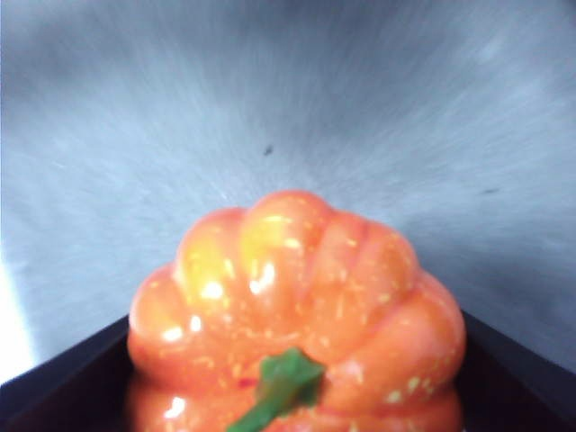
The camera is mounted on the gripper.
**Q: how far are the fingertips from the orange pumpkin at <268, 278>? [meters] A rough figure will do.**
0.05

